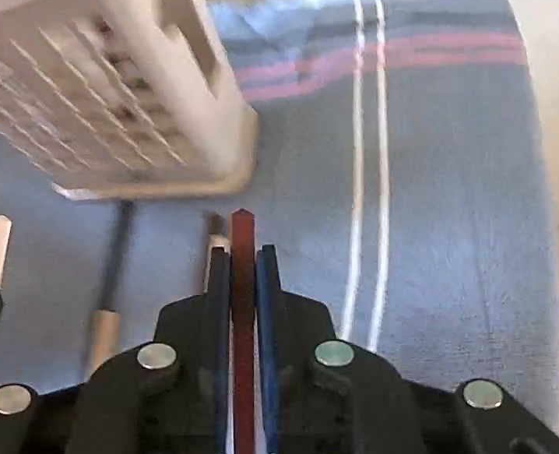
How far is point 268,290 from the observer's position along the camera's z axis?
0.347 feet

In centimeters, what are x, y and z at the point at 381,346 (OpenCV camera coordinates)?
(4.4, 5.3, 20.3)

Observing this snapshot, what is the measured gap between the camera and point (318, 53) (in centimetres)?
28.0

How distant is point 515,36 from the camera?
247mm

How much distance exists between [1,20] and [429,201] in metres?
0.207

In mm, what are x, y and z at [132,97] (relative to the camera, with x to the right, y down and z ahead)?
(-67, -58, 204)

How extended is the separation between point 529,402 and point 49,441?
173mm

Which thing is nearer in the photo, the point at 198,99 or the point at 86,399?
the point at 86,399

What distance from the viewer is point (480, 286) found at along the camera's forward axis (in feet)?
0.639

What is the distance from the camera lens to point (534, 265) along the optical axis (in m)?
0.188

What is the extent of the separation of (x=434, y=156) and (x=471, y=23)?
0.328ft

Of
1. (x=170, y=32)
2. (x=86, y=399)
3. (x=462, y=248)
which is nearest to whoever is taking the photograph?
(x=86, y=399)

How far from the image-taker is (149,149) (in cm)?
24.4

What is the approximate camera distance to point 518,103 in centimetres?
22.6

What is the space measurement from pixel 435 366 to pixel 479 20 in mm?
203

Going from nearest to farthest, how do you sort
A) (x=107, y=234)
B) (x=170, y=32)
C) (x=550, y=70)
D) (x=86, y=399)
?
(x=86, y=399) → (x=170, y=32) → (x=107, y=234) → (x=550, y=70)

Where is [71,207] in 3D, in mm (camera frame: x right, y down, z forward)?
(-134, -9, 288)

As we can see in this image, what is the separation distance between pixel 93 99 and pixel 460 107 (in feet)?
0.609

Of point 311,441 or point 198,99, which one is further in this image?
point 198,99

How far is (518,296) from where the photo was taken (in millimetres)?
186

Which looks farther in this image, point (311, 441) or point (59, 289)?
point (59, 289)

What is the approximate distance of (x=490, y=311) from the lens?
0.188 m

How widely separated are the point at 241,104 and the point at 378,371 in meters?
0.209
